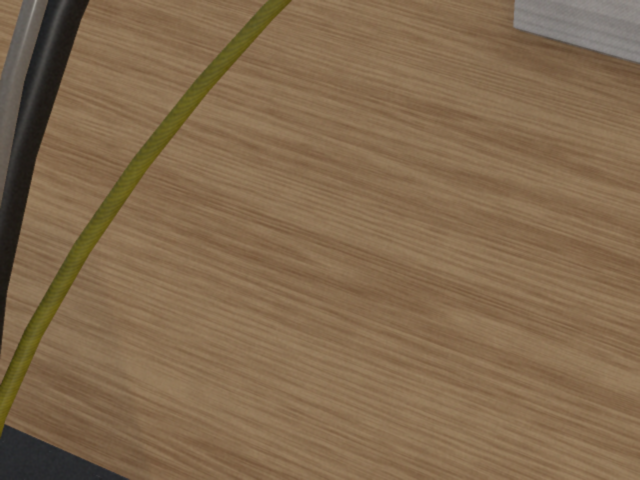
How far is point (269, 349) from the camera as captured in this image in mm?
495

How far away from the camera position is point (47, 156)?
0.57 m

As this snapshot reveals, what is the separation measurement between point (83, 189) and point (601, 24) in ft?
0.61

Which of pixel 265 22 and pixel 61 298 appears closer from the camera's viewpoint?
pixel 61 298

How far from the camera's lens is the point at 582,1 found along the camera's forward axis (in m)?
0.61

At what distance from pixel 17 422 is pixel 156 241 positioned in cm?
8.5

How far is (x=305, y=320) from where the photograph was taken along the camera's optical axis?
1.657 feet

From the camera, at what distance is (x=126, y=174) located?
361 mm

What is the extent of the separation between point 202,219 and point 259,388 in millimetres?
80

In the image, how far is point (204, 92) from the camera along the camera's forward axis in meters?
0.37

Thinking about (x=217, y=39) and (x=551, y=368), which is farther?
(x=217, y=39)

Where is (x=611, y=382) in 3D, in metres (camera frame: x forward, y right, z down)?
(0.482, 0.078, 0.038)

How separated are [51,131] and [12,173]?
0.25m

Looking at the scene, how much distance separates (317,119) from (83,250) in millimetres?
241

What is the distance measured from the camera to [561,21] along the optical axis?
61.8cm

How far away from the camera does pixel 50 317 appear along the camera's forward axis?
13.92 inches

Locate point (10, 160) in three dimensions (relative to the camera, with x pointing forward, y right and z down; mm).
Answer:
(338, -58, -15)

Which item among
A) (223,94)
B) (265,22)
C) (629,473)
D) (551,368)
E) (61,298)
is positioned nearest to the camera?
(61,298)

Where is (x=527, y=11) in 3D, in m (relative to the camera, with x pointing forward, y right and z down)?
(0.623, 0.072, -0.079)

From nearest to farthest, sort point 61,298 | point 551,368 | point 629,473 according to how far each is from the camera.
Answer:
point 61,298 < point 629,473 < point 551,368

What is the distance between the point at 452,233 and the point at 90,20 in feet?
0.58

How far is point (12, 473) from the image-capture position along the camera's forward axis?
1.285ft
